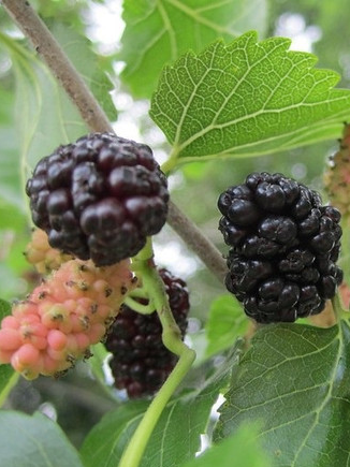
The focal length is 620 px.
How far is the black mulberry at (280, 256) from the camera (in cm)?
9.3
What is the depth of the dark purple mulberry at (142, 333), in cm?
11.5
